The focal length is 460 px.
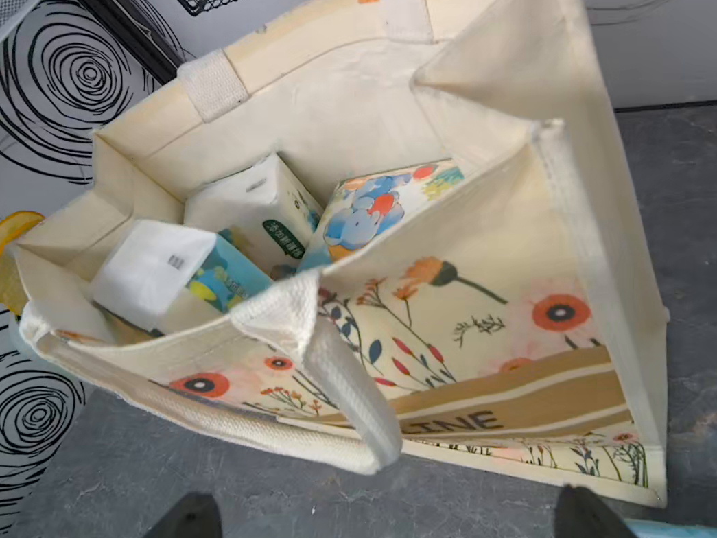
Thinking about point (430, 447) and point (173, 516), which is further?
point (430, 447)

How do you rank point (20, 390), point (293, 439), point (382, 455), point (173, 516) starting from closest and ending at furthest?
point (173, 516), point (382, 455), point (293, 439), point (20, 390)

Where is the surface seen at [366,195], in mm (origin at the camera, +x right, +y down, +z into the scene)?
(6, -50, 333)

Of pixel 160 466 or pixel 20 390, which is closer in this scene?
pixel 160 466

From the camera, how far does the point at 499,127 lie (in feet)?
0.440

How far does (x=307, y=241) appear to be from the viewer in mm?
352

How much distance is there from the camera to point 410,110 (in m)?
0.315

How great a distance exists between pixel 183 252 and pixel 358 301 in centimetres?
11.5

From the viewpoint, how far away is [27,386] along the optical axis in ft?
2.454

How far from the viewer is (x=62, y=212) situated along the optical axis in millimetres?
301

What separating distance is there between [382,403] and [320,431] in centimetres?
12.1

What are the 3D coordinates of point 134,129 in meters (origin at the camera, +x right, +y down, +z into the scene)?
(-0.160, -0.094, 0.338)

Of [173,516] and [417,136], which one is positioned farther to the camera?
[417,136]

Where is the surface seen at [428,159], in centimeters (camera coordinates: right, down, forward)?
(5.3, -7.7, 34.0)

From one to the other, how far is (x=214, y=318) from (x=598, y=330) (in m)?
0.188

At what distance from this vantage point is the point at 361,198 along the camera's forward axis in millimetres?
336

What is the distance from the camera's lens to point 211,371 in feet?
0.759

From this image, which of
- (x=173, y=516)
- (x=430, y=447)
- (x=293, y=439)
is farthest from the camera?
(x=430, y=447)

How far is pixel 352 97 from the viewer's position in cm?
32.2

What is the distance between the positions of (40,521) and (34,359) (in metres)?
0.219

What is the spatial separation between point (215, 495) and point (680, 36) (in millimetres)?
648

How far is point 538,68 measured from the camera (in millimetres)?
179

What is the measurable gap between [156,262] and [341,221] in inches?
4.92
